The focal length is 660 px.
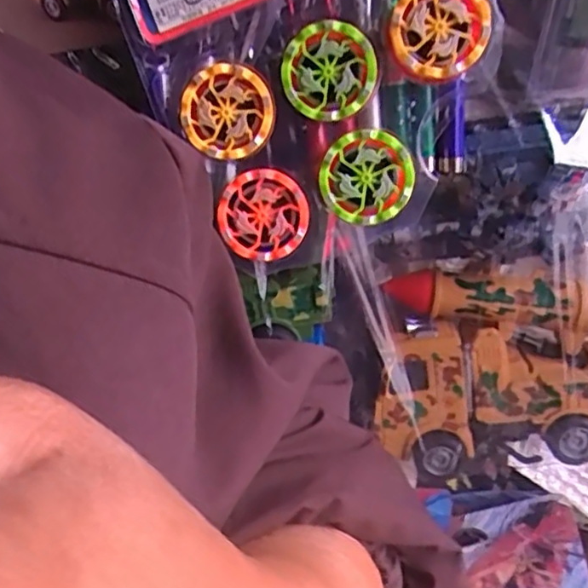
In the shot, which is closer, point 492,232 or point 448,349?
point 492,232

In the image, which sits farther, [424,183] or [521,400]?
[521,400]

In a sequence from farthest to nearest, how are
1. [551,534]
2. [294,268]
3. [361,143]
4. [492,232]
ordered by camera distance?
[551,534] > [294,268] > [492,232] > [361,143]

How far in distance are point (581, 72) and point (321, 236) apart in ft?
0.563

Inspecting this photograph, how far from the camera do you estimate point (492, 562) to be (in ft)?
1.475

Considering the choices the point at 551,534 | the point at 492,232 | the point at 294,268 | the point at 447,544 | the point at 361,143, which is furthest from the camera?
the point at 551,534

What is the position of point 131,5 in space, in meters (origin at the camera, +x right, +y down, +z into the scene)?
(-0.072, -0.128, 0.292)

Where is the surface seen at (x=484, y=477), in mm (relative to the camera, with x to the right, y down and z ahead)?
(132, 127, 463)

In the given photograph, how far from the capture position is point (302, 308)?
36.9cm

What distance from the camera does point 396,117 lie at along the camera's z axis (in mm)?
323

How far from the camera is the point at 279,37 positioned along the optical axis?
31.1cm

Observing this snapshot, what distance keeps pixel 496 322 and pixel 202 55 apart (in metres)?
0.217

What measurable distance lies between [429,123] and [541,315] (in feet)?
0.433

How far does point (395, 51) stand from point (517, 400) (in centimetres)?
20.5

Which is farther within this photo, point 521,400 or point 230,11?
point 521,400

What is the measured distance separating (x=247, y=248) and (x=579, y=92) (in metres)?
0.180

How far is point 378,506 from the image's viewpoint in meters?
0.219

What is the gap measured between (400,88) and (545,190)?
8.4 cm

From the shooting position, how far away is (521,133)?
324mm

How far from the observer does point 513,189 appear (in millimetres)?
322

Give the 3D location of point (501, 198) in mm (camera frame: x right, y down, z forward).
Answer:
(101, -47, 326)

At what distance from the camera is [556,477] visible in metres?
0.449

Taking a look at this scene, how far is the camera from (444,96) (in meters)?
0.308
